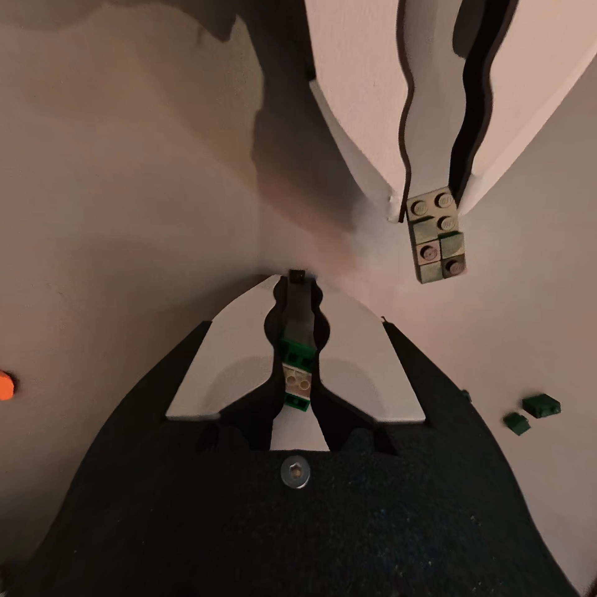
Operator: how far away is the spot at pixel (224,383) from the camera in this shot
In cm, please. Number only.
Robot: 7.1
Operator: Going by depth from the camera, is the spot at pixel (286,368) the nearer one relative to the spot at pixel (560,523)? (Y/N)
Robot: Y.
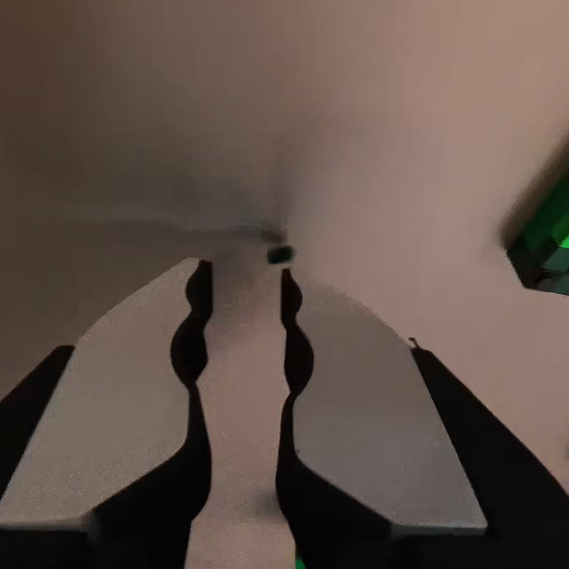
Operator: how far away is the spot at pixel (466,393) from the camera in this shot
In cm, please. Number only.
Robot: 8.6
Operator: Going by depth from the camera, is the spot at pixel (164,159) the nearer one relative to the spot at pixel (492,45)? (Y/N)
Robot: N.
